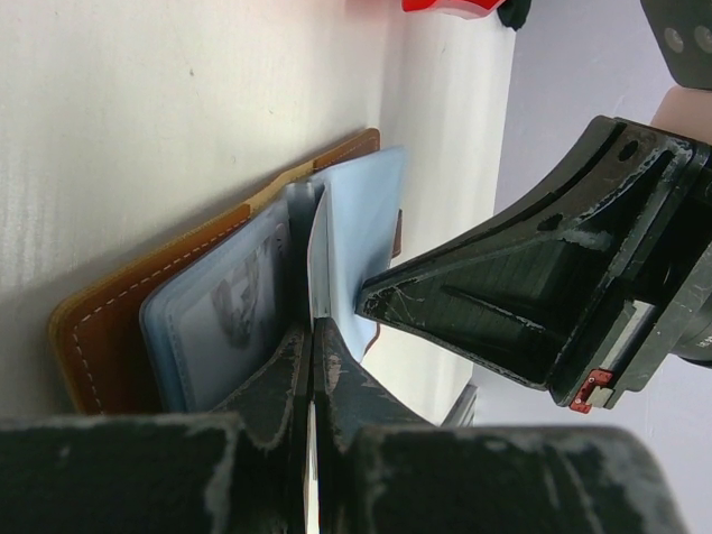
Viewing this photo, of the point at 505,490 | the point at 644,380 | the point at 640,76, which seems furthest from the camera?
the point at 640,76

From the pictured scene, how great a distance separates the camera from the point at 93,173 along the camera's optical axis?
0.09 m

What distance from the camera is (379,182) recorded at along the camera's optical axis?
203mm

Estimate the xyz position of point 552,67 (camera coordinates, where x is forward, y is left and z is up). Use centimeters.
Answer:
(67.5, -26.4, 27.0)

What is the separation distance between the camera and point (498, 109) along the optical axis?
56.9 centimetres

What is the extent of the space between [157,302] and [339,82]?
120 mm

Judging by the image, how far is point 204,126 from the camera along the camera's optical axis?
11.3 cm

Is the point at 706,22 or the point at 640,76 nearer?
the point at 706,22

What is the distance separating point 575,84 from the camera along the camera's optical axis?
0.67 meters

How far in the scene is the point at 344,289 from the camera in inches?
7.40

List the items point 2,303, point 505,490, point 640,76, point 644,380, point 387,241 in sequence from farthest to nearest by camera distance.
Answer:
point 640,76 → point 387,241 → point 644,380 → point 2,303 → point 505,490

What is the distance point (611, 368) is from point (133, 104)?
0.18 metres

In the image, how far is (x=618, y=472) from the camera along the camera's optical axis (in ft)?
0.10

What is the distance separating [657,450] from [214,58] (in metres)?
0.76

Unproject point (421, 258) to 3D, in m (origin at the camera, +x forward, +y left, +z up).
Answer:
(0.202, -0.026, 0.003)

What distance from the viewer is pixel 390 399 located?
0.278ft

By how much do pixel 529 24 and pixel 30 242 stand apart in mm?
747

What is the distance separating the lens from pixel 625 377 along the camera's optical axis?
0.592 ft

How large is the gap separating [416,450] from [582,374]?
6.78 inches

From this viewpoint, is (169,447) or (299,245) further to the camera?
(299,245)

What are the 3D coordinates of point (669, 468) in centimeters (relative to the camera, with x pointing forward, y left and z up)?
(66.5, -41.2, -26.5)

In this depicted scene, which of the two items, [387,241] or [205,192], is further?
[387,241]

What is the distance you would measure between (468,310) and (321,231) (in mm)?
75
